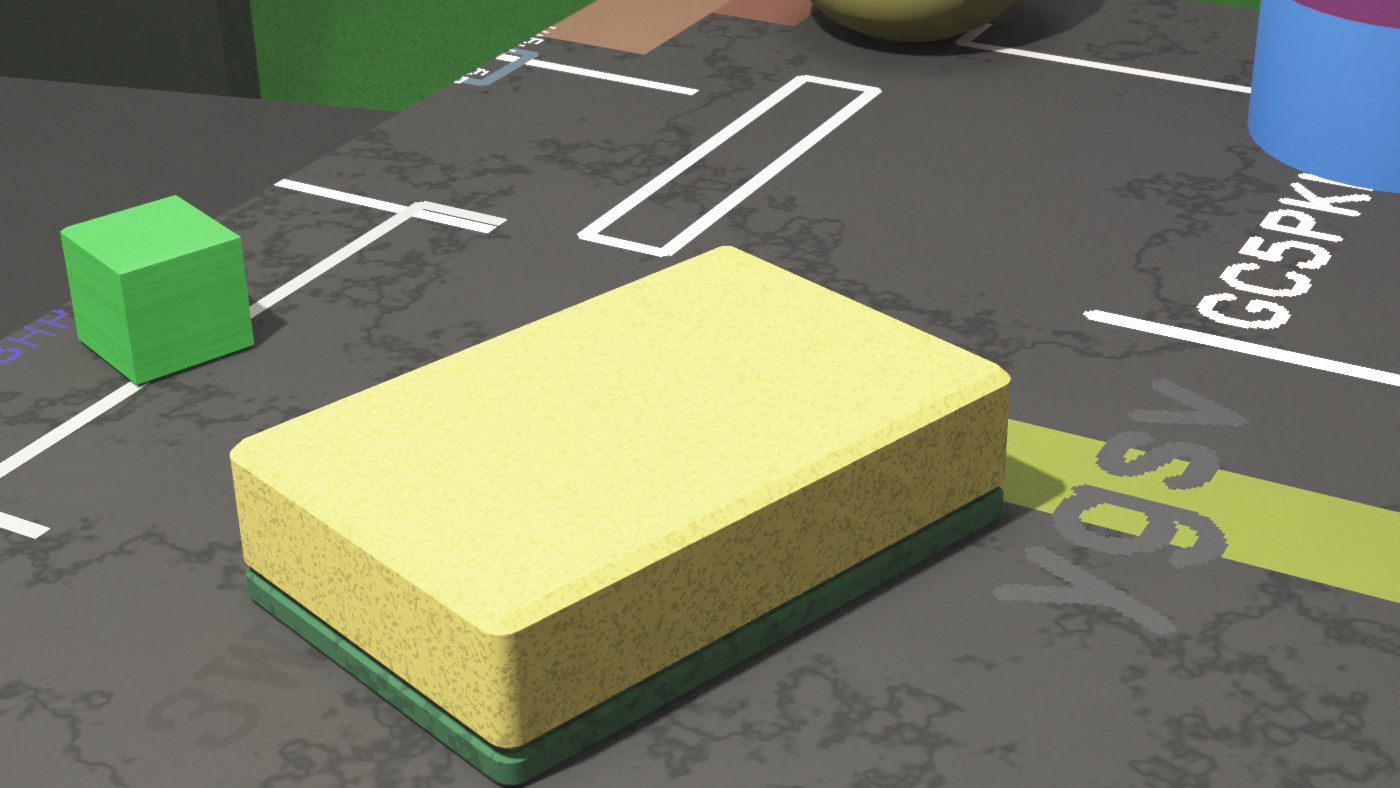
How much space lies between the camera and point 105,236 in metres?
0.45

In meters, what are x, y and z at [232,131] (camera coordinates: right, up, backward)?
(-0.121, 0.068, -0.572)

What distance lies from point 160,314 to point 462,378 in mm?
90

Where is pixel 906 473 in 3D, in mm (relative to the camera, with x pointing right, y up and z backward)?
(35, -13, -373)

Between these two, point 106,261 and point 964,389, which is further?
point 106,261

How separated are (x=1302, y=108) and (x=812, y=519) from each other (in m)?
0.23

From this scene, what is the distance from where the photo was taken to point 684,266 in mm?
423

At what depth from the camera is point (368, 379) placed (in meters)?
0.45

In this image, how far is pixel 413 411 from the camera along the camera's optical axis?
37.4cm

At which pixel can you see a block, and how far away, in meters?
[158,289], 0.441 meters

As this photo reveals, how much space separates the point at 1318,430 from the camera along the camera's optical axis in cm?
42.5

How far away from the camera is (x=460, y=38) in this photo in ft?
8.26

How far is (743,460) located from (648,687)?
0.131 ft

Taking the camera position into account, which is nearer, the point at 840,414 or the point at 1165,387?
the point at 840,414

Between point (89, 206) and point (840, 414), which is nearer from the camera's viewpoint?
point (840, 414)

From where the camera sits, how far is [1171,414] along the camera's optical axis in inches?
16.98

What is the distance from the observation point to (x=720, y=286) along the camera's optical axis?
0.41 meters

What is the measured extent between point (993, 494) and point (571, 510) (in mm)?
87
